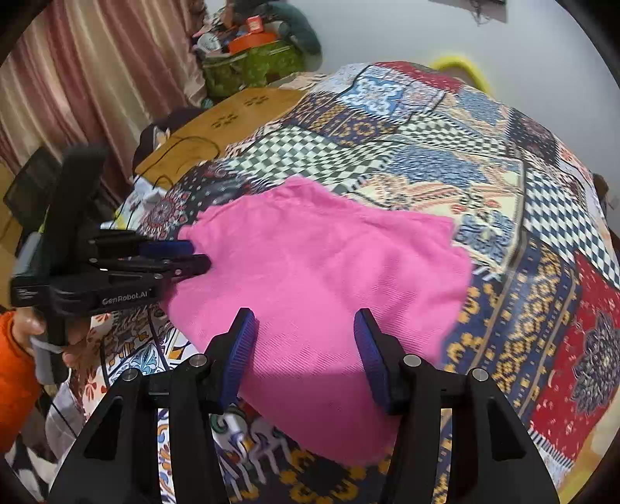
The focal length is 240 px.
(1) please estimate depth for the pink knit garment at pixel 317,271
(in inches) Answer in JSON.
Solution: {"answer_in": 5.8}
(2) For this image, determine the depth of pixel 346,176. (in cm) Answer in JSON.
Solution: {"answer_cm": 28.3}
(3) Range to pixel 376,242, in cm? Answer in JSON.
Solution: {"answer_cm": 14.6}
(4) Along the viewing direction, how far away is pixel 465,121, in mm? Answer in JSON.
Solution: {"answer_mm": 352}
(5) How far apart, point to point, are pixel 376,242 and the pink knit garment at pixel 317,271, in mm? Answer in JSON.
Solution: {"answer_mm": 41}
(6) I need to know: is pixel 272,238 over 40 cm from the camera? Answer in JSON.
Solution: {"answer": false}
